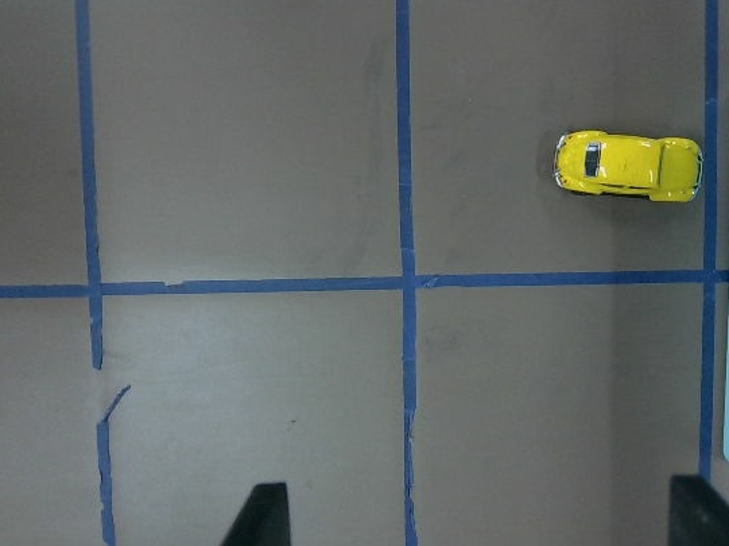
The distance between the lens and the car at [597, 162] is 45.3 centimeters.
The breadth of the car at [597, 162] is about 4.3 centimeters.
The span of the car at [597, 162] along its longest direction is 11.0 centimeters.
